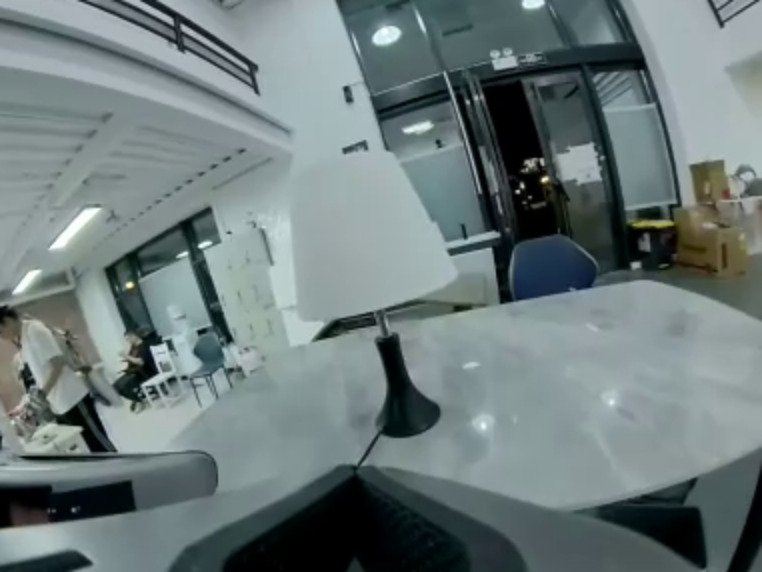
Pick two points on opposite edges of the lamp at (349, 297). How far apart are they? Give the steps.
Physical size ≈ 16.0 cm
Opposite edges: (298, 302), (433, 290)
Size in the image = √((433 − 298)² + (302 − 290)²) = 136 px
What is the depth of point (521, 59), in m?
2.511
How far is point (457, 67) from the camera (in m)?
2.782
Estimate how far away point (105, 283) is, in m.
4.506
